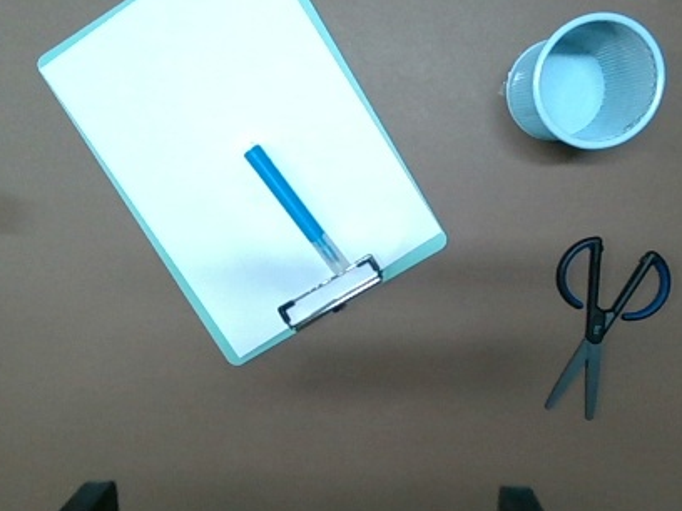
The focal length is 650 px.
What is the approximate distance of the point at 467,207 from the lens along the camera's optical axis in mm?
549

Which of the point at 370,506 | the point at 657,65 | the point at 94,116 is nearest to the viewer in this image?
the point at 657,65

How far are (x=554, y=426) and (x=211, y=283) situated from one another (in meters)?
0.332

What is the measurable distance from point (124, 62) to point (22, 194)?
0.146m

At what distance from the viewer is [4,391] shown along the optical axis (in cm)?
59.3

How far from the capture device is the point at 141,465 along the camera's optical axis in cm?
59.8

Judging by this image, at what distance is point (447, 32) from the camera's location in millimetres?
528

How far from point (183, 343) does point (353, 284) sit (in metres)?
0.162

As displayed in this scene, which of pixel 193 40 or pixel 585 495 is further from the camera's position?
pixel 585 495

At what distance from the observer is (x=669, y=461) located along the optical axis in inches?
22.61

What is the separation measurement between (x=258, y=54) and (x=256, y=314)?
0.220m

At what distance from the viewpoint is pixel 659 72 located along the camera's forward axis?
17.04 inches

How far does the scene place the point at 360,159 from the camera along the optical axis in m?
0.545

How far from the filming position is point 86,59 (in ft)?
1.782

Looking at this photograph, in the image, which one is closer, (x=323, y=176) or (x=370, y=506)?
(x=323, y=176)

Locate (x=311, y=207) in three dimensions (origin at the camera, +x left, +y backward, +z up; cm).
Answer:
(2.5, -55.3, 4.0)

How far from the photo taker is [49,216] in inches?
22.28

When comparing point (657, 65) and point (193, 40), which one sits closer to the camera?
point (657, 65)

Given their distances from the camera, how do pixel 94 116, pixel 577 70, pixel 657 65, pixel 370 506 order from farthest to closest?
pixel 370 506 → pixel 94 116 → pixel 577 70 → pixel 657 65

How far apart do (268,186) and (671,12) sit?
356 mm

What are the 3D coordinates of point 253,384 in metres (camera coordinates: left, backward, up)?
(0.079, -0.582, -0.117)

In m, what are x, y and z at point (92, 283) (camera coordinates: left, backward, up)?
(0.219, -0.574, -0.025)

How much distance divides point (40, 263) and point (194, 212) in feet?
0.478
